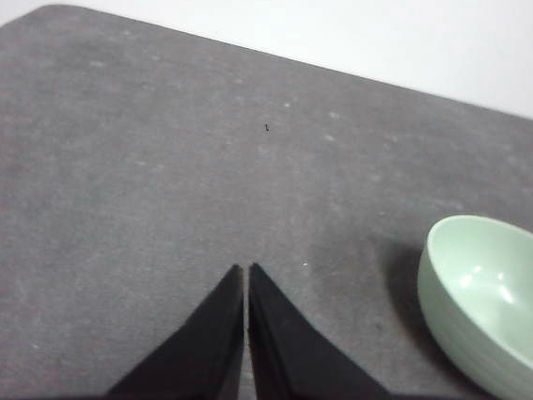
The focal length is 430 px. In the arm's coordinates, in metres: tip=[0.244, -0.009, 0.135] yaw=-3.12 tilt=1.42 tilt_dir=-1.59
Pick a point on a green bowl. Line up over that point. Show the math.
Green bowl: pixel (490, 301)
Spot straight below the gripper: below the picture
Error right in the picture ≈ 0.203 m
Error up in the picture ≈ 0.131 m
Picture right, in the arm's axes = (cos(yaw), sin(yaw)) = (cos(-3.12), sin(-3.12)) = (-1.000, -0.022)
Picture up, in the arm's axes = (-sin(yaw), cos(yaw)) = (0.022, -1.000)
Move = error right × picture right + error up × picture up = 0.203 × (-1.000, -0.022) + 0.131 × (0.022, -1.000) = (-0.200, -0.135) m
New position = tip + move = (0.244, -0.009) + (-0.200, -0.135) = (0.044, -0.144) m
Length of the move = √((-0.200)² + (-0.135)²) = 0.241 m
Lined up already (within 0.02 m)? 0.241 ≥ 0.02, so no
